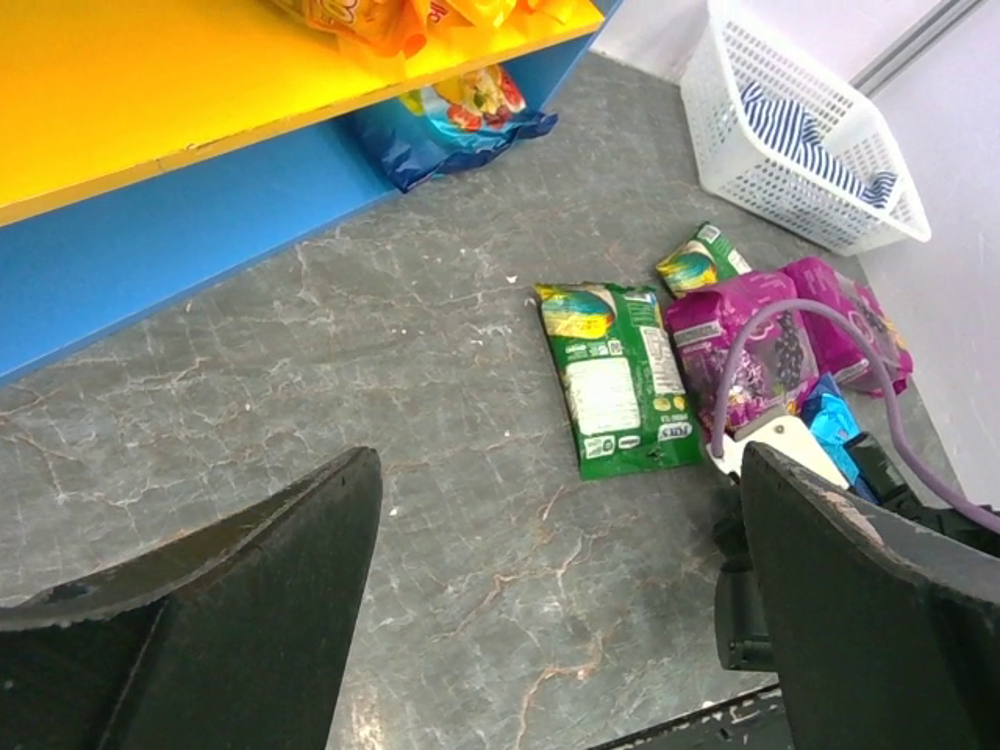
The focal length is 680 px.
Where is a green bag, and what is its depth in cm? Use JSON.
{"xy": [632, 417], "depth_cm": 54.2}
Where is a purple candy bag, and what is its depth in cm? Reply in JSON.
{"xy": [710, 313], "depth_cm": 57.3}
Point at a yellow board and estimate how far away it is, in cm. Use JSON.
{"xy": [66, 97], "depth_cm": 26.9}
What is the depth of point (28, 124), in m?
0.257
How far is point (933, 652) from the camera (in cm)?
7.1
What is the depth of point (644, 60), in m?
0.858
